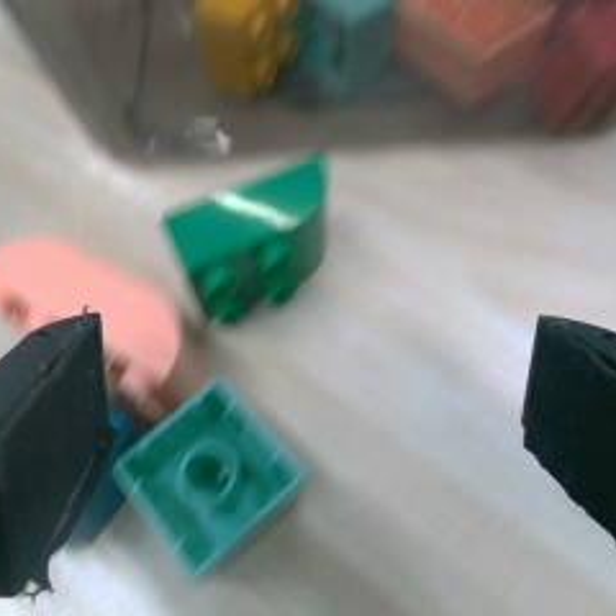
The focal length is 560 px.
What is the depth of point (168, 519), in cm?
12.6
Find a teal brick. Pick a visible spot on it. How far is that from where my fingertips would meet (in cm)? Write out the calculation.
Where the fingertips would meet: at (310, 340), depth: about 11.2 cm
Teal brick: at (211, 491), depth: about 13.2 cm
Ahead = object depth - fingertip depth = 13.2 - 11.2 = 2.0 cm
Right of the fingertips: about -2.2 cm
Down from the fingertips: about 3.7 cm
Distance = sqrt(ahead^2 + right^2 + down^2) = sqrt(2.0^2 + (-2.2)^2 + 3.7^2) = 4.7 cm
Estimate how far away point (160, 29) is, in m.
0.14
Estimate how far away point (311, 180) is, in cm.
15.2
